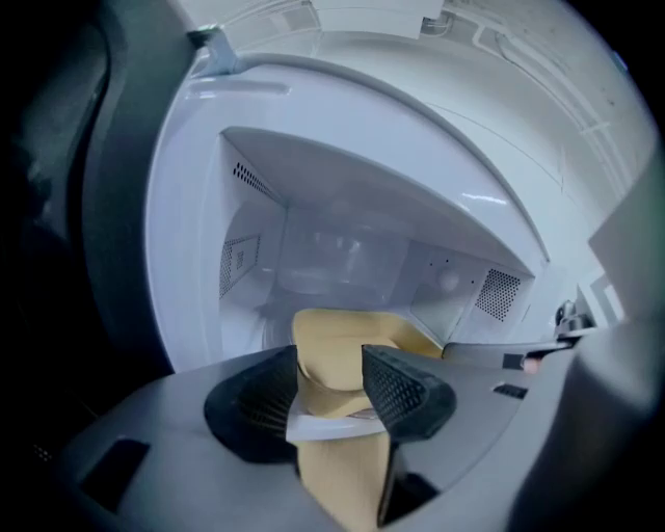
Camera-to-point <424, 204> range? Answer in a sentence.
From where the picture was taken, point <424, 204> is about 70 mm away.

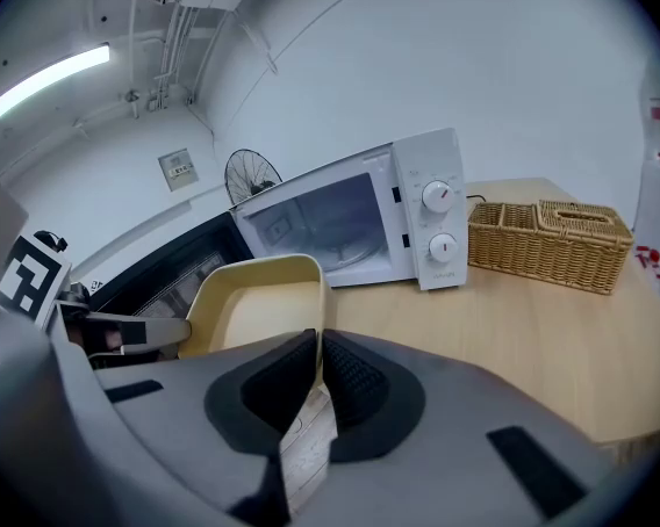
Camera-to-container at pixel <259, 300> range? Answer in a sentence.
From where the picture was taken, the container at pixel <259, 300> is about 184 mm away.

